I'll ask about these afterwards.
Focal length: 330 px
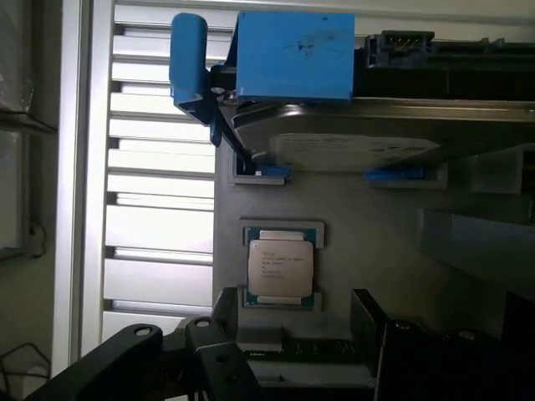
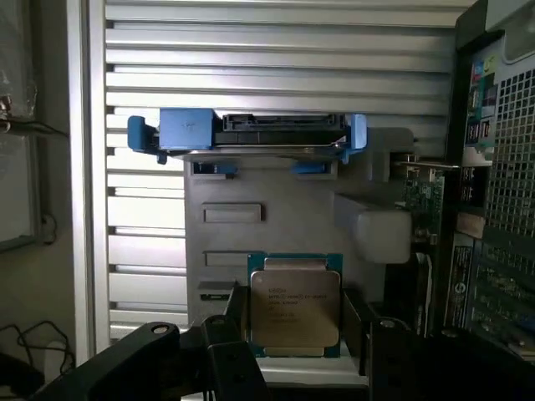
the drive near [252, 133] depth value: 16.3 centimeters
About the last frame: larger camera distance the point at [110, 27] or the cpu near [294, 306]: the point at [110, 27]
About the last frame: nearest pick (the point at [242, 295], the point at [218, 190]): the point at [242, 295]
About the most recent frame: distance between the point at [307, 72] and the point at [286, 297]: 23.9 centimeters
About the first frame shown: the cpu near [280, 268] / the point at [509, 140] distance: 14.6 centimeters
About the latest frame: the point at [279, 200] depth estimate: 31.5 centimeters
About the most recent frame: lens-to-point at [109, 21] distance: 31.2 centimeters
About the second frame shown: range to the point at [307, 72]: 31.0 centimeters
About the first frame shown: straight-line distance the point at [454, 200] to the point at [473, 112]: 16.4 centimeters
